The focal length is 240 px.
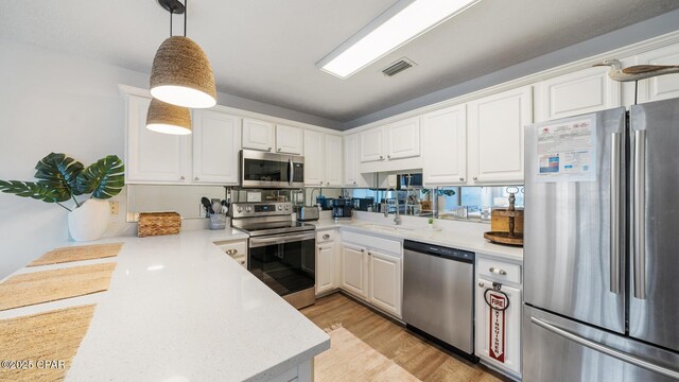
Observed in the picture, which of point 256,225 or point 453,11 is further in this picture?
point 256,225

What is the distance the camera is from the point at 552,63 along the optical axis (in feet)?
6.51

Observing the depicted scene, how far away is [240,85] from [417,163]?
6.87ft

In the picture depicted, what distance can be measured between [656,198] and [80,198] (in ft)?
12.6

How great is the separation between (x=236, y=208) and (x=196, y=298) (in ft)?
6.02

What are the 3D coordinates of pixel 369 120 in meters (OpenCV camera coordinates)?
(0.46, -1.08, 3.63)

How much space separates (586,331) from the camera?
1.24 metres

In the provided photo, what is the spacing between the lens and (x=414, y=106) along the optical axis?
299 centimetres

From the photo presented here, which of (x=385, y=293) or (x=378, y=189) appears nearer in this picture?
(x=385, y=293)

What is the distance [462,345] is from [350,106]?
286cm

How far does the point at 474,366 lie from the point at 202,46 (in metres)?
3.25

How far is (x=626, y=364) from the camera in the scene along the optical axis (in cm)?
112

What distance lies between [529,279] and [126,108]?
328 centimetres

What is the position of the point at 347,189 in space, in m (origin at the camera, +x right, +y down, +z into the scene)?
(0.13, -0.03, 3.75)

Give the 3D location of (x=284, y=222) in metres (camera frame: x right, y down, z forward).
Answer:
(-0.69, 0.39, 2.99)

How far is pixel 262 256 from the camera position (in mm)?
2350

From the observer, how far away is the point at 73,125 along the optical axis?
6.72 feet

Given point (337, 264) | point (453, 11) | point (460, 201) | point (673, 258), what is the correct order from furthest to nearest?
point (337, 264) > point (460, 201) > point (453, 11) > point (673, 258)

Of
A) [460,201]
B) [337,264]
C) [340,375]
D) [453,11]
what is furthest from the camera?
[337,264]

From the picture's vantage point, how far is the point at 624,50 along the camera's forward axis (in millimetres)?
1462

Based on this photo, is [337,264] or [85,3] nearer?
[85,3]

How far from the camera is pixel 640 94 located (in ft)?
4.69

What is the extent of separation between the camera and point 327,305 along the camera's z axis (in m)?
2.73
